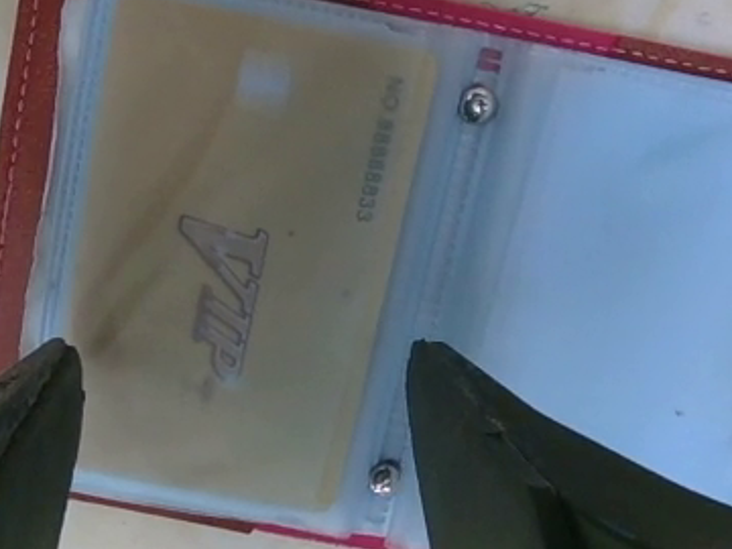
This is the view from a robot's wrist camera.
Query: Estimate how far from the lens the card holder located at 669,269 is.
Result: 166 millimetres
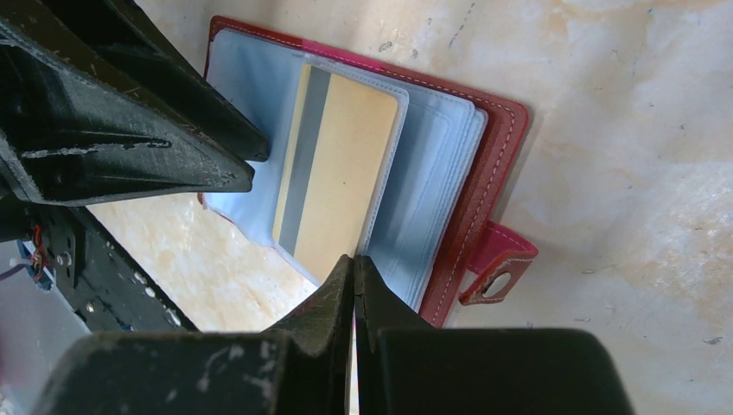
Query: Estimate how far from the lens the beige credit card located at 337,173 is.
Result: 153 millimetres
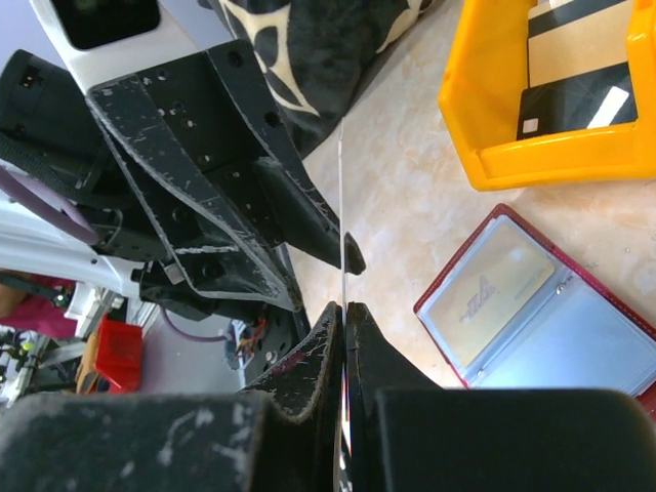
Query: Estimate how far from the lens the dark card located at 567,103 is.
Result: 265 millimetres
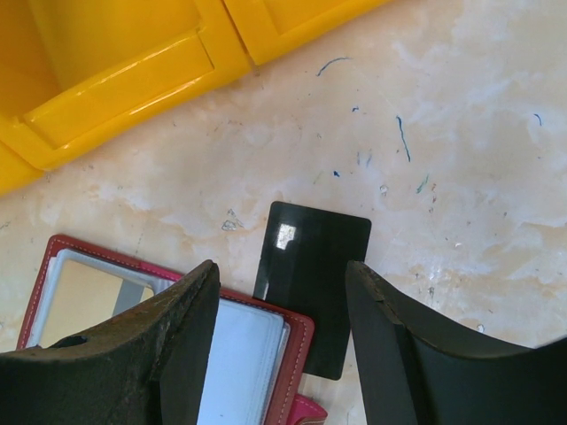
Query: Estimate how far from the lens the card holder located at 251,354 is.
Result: 193 millimetres
